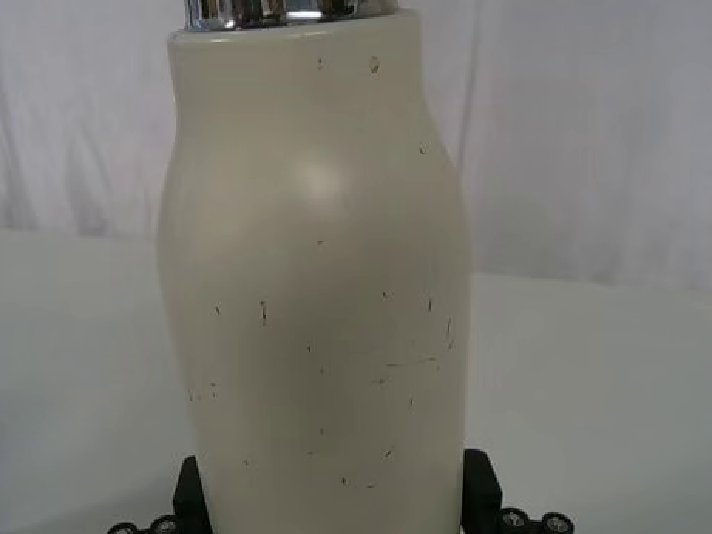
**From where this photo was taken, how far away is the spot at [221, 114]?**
Estimated at 0.104 meters.

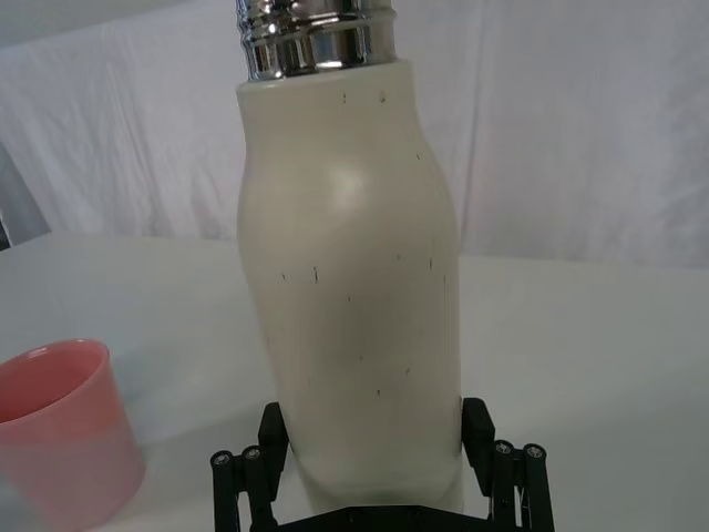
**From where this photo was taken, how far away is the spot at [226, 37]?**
Estimated at 0.550 meters.

